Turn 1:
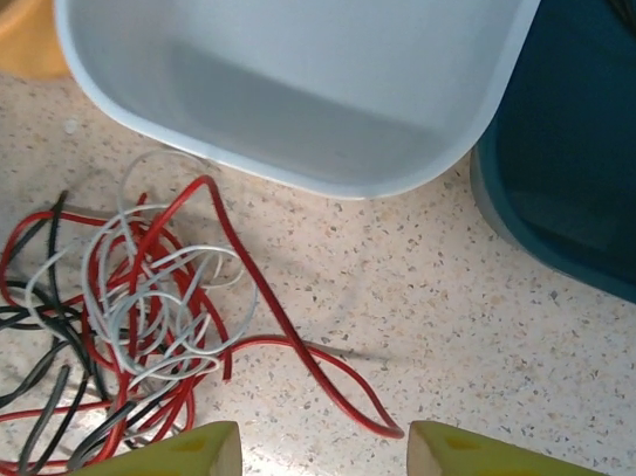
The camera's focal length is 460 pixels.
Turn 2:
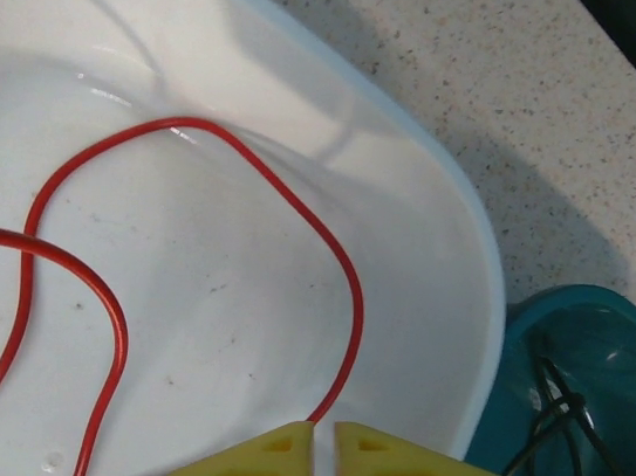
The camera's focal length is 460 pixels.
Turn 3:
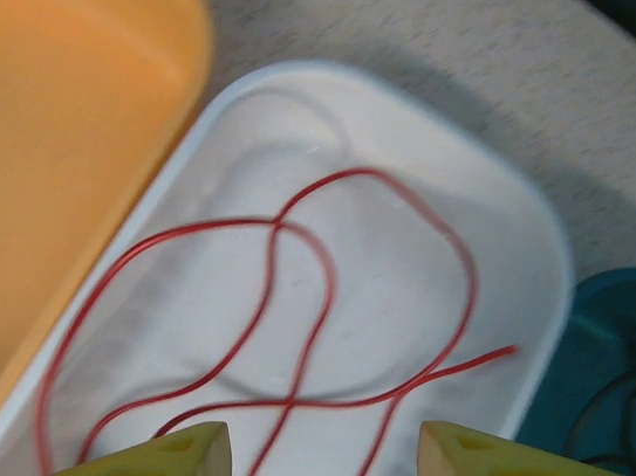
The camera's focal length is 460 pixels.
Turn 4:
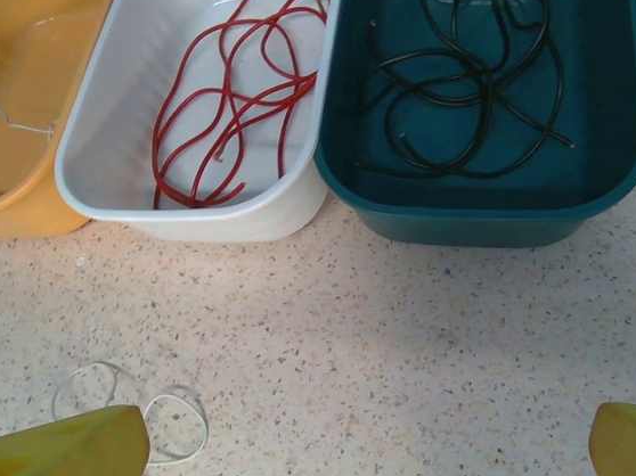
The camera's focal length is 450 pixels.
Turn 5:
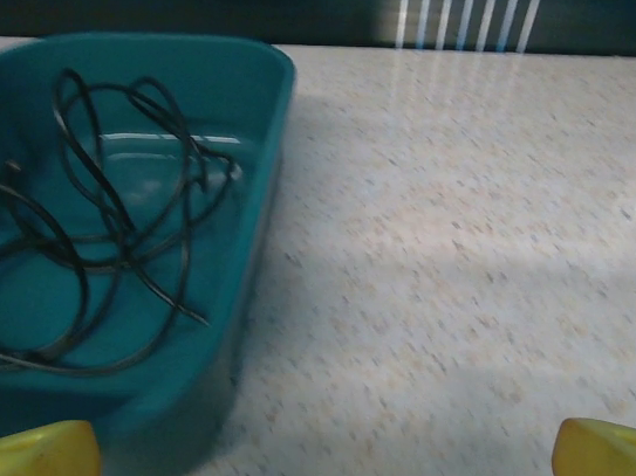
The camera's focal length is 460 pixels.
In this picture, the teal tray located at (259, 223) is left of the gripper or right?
Left.

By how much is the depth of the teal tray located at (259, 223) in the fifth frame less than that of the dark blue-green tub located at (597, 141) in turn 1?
49 millimetres.

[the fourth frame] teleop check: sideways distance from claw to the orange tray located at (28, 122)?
Left 277 millimetres.

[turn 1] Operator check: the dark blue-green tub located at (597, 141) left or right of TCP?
Right.

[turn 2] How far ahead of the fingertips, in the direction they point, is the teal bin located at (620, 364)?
80 millimetres.

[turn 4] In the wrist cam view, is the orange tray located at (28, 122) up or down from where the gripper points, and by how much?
Up 15 millimetres.

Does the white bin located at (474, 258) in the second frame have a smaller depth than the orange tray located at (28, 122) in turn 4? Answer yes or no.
Yes.

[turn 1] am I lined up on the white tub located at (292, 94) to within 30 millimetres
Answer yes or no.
No.

